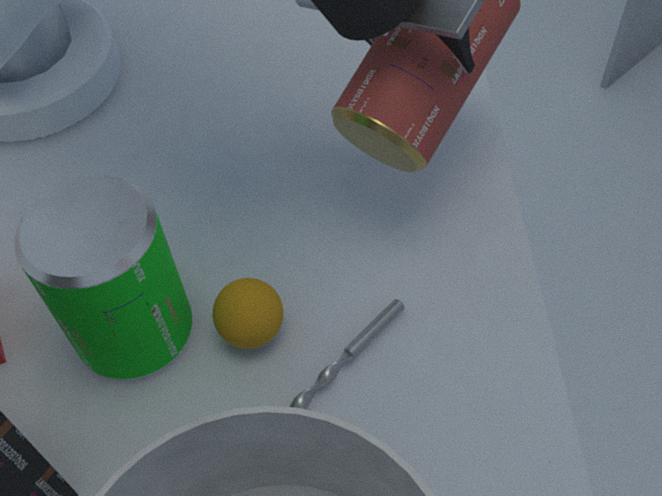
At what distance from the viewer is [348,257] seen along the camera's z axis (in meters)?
0.52

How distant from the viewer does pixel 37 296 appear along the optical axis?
0.51 meters

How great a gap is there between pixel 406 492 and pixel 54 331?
0.853 feet

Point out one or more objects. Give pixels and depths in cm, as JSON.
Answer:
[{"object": "ball", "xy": [247, 312], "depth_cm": 45.1}, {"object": "can", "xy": [106, 274], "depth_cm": 38.8}]

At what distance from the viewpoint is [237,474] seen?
408 mm

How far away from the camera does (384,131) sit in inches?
17.19

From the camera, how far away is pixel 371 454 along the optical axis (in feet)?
1.16

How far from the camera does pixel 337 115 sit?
0.46 meters

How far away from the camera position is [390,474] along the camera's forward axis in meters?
0.36

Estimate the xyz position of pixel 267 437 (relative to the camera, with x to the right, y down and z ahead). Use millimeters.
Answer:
(-31, 92, 378)

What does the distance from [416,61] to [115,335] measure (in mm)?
226

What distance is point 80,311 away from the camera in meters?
0.41

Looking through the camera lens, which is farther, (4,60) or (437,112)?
(4,60)

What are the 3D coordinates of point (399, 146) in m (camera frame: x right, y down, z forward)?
(0.039, -0.057, 0.441)

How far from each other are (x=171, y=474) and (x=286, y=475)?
0.227ft

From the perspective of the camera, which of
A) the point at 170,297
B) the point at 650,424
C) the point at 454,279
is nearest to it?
the point at 170,297

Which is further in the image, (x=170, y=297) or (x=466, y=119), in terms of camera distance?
(x=466, y=119)

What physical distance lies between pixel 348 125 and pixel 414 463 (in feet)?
0.65
